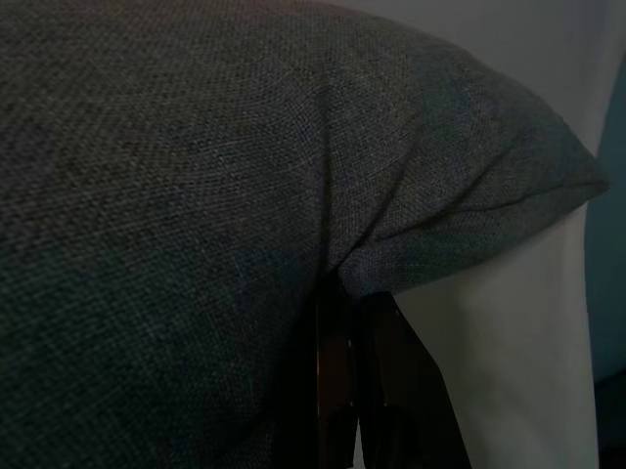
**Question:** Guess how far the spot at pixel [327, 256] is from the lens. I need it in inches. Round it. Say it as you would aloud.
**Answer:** Four inches.

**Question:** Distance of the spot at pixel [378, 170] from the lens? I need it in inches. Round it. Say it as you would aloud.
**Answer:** Four inches.

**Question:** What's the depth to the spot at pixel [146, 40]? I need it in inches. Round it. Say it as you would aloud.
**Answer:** Three inches.

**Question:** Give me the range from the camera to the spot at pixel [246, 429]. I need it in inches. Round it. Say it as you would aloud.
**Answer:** Three inches.

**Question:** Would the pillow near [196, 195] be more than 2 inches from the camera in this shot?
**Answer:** Yes.

